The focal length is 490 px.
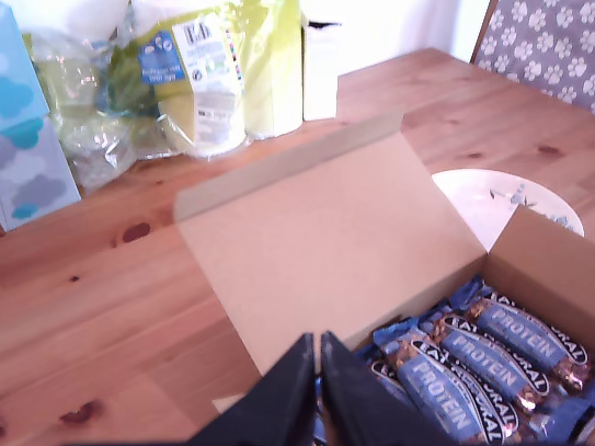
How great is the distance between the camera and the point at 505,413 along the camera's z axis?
342mm

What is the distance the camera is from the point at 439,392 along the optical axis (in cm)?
34.3

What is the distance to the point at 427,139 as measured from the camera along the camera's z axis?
756mm

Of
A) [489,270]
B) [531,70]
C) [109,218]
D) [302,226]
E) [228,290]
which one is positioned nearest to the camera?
[228,290]

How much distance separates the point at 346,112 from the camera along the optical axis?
832 mm

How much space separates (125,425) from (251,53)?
49.4 cm

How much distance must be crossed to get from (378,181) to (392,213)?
3.1 centimetres

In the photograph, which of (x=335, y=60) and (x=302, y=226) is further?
(x=335, y=60)

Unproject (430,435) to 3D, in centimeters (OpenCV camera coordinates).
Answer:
(2.1, 3.4, 7.9)

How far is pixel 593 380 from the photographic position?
1.198 feet

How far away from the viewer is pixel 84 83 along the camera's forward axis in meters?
0.63

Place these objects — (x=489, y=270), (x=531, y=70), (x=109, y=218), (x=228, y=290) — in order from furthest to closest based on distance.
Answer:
(x=531, y=70), (x=109, y=218), (x=489, y=270), (x=228, y=290)

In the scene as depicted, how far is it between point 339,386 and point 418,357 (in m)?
0.29

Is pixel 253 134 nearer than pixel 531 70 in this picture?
Yes

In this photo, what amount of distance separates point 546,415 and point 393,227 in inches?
7.02

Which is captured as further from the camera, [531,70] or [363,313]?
[531,70]

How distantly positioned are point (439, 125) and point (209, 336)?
51.1cm

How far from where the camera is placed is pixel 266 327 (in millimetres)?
353

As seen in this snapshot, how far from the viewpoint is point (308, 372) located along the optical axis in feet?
0.36

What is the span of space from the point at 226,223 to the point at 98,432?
209 millimetres

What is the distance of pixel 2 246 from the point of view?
23.38 inches

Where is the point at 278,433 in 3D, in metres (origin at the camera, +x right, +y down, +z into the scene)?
(-0.003, 0.035, 0.081)

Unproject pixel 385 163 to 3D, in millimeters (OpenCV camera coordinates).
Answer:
(78, -52, 440)
